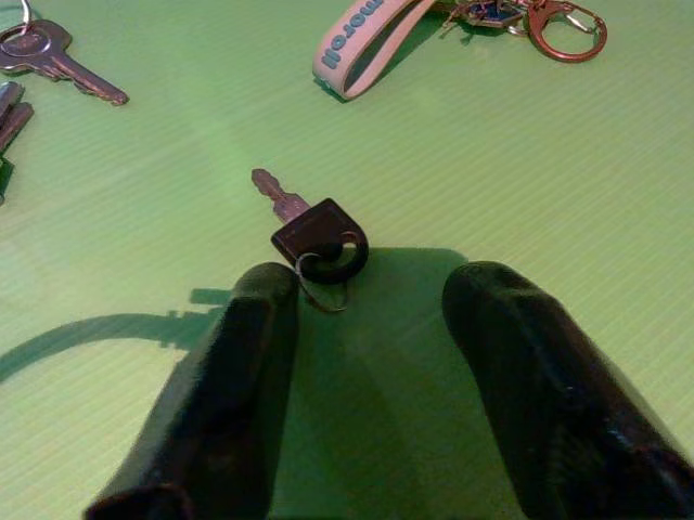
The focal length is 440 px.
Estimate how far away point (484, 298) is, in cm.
9.3
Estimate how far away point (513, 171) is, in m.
0.128
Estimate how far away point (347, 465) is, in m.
0.093
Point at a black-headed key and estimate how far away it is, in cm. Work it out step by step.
Pixel: (315, 235)
Endpoints: (277, 248), (328, 198)
Apparent span = √((328 - 277)² + (248 - 198)²) = 71 px
True span ≈ 2.0 cm
Distance from the camera = focal length × true span / apparent span = 440 × 2.0 / 71 = 12.4 cm
